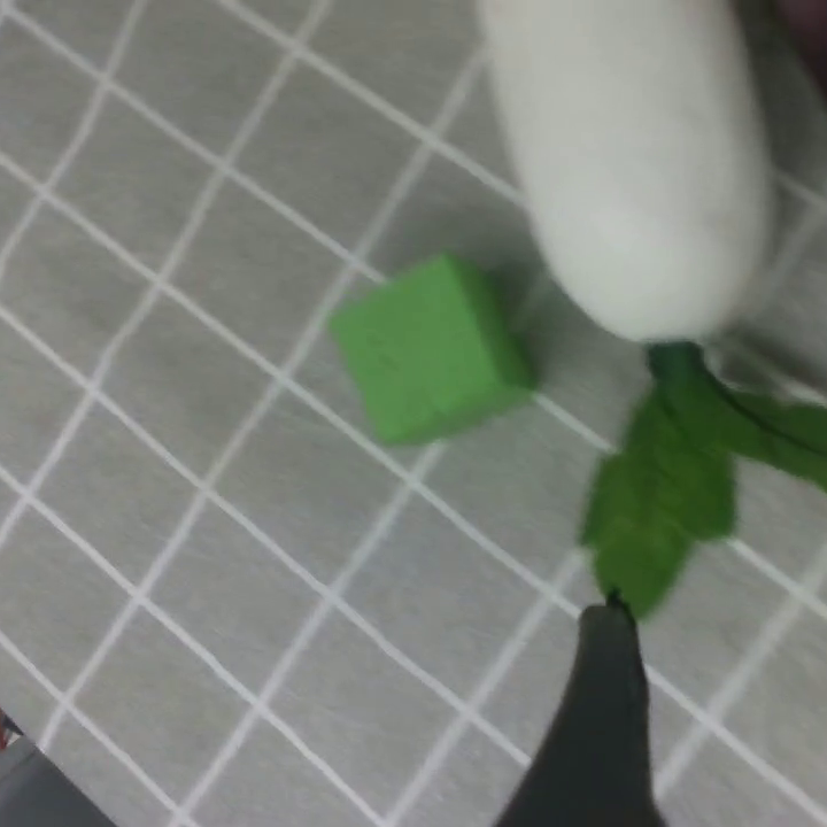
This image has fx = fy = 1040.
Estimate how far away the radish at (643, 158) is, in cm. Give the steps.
Real span ≈ 5.4 cm
Opposite edges: (520, 181), (763, 137)
Apparent span = √((763 - 520)² + (181 - 137)²) = 247 px
Depth = focal length · real span / apparent span = 1040 · 5.4 / 247 = 22.7 cm
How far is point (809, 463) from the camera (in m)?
0.222
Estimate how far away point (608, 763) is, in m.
0.085
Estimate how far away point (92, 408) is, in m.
0.316
